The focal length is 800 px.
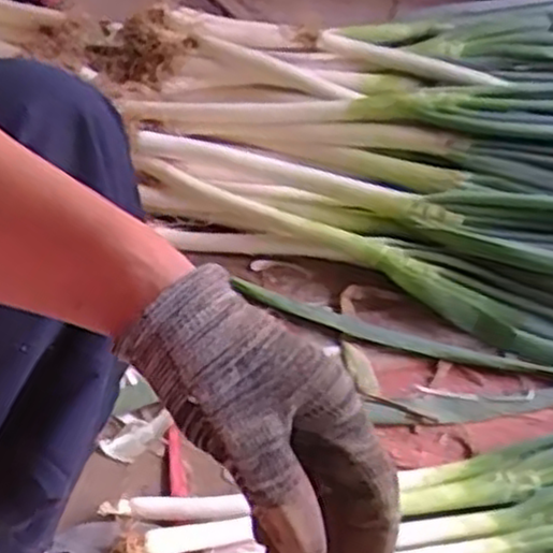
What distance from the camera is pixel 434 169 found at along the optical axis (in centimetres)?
96.8

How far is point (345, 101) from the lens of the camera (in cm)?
97.8

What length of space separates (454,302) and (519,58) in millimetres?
339

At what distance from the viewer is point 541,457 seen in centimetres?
78.1

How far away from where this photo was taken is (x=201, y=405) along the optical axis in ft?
0.937

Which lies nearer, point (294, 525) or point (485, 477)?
point (294, 525)

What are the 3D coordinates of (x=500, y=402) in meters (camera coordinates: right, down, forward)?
(0.230, 0.134, 0.862)

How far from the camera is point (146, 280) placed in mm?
302

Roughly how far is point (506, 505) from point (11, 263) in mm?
577

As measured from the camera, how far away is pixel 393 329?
3.021ft

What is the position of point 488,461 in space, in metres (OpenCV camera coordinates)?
(0.197, 0.177, 0.778)

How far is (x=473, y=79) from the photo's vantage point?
39.91 inches

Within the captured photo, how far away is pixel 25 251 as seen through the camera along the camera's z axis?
31.7cm

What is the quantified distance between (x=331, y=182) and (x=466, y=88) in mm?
199

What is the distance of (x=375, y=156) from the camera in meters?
0.986

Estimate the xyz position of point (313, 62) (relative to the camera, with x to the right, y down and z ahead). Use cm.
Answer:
(4.1, -26.7, 104.4)

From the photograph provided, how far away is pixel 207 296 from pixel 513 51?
2.847 ft

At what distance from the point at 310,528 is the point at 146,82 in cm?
83.0

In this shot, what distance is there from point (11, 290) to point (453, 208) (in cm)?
66.2
